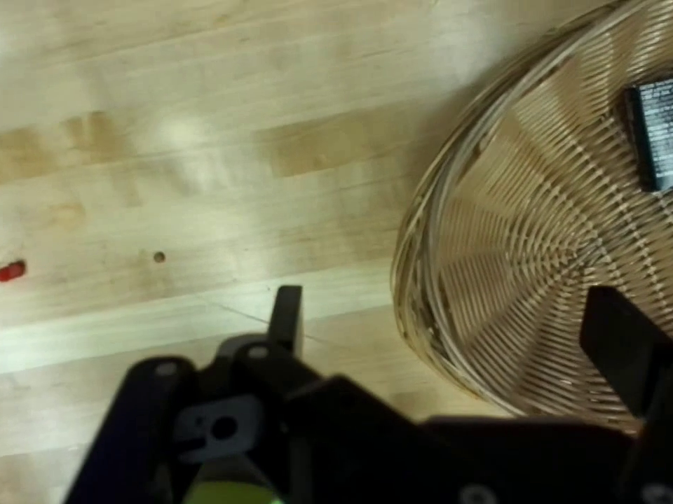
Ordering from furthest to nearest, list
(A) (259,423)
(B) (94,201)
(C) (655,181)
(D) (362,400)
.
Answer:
(B) (94,201) → (C) (655,181) → (A) (259,423) → (D) (362,400)

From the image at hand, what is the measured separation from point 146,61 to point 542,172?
0.207 meters

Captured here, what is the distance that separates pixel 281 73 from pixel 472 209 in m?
0.118

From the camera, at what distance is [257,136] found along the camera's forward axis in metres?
0.267

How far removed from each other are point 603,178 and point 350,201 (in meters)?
0.129

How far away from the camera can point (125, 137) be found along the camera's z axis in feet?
0.893

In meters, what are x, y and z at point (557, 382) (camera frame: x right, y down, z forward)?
(0.111, 0.066, 0.254)

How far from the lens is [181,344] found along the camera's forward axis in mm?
295

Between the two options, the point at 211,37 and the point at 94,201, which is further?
the point at 94,201

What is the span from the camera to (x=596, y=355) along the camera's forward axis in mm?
150

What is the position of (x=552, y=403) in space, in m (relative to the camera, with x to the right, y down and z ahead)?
(0.106, 0.075, 0.250)

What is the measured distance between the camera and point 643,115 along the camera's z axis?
9.34 inches

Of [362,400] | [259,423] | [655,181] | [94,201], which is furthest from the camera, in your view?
[94,201]

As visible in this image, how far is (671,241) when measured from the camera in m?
0.261

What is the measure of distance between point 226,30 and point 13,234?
0.162 m

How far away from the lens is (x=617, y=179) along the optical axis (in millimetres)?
256

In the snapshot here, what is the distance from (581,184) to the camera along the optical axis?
0.258 m

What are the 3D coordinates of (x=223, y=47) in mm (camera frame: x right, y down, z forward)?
(-56, -102, 259)

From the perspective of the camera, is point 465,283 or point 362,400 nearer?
point 362,400

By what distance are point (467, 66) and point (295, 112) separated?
0.089 meters

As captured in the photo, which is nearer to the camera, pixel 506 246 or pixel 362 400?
pixel 362 400

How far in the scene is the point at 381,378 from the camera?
0.291m

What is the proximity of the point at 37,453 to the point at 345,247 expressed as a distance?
22.7 cm
